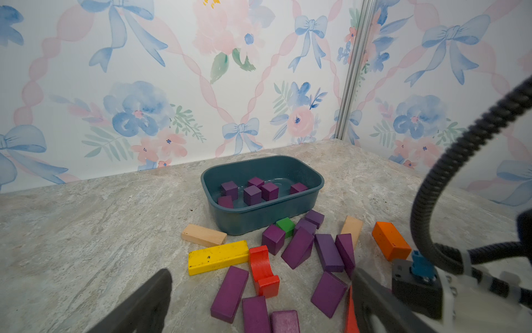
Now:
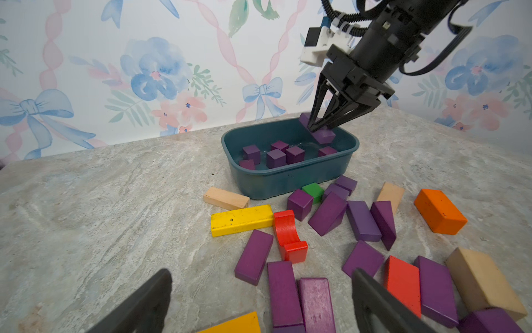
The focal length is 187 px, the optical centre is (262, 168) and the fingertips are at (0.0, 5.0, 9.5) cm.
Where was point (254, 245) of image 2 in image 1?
[230, 282]
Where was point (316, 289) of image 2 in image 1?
[287, 322]
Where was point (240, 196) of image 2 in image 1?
[217, 232]
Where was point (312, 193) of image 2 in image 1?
[284, 228]
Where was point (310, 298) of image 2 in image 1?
[281, 331]
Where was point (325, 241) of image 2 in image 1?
[296, 273]
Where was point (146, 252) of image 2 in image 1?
[119, 295]
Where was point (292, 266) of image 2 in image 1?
[265, 301]
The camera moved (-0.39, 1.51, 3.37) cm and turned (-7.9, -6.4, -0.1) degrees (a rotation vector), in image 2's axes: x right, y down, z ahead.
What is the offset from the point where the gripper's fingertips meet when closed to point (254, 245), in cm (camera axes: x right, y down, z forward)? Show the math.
In image 1: (230, 282)
Lens distortion: small
With the camera's turn undone = (230, 282) rotated by (7.9, 6.4, 0.1) degrees = (253, 248)
Parallax in y = 248 - 245 = 3 px, too small to triangulate
Depth by eye ~ 23.5 cm
Right of the camera ~ -0.9 cm
Down from the camera ~ 9.1 cm
From the fingertips = (right, down, depth) - fingertips = (-0.9, 9.1, 23.5) - (0.0, 5.0, 9.5) = (-0.9, 4.1, 14.0) cm
Between the fingers? no
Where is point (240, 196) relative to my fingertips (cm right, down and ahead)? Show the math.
In image 1: (217, 232)
Lens distortion: small
With the camera's turn undone = (217, 232) rotated by (7.9, 6.4, 0.1) degrees = (240, 203)
Parallax in y = 203 - 196 = 7 px, too small to triangulate
Depth by eye ~ 30.3 cm
Right of the camera ~ -3.6 cm
Down from the camera ~ 4.2 cm
From the fingertips = (right, down, depth) - fingertips = (-3.6, 4.2, 30.3) - (0.0, 5.0, 9.5) = (-3.6, -0.8, 20.8) cm
Between the fingers? no
